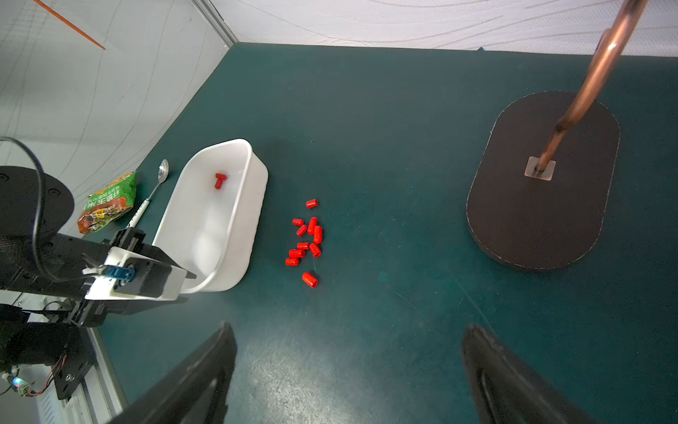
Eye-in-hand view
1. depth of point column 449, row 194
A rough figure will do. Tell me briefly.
Close to 33 cm.
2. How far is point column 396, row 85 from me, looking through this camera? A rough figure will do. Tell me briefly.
Somewhere near 45 cm.
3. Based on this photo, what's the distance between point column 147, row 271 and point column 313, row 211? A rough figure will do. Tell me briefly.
Close to 22 cm.
